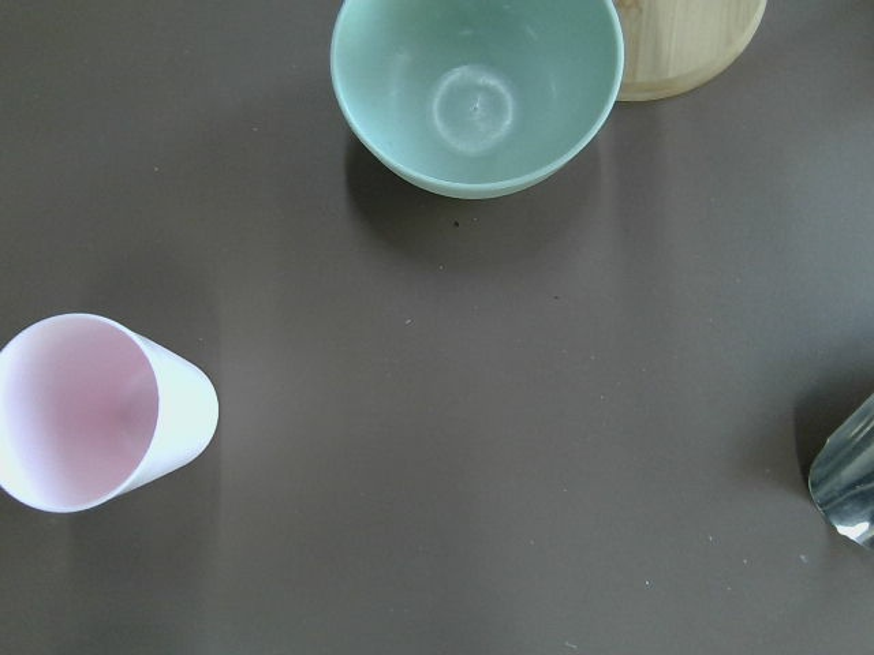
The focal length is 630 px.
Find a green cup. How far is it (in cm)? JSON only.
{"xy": [474, 96], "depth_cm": 33.7}
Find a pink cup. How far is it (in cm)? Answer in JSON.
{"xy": [104, 412], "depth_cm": 32.0}
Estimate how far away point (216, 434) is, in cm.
32.6
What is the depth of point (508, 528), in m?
0.31
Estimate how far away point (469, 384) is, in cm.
32.3
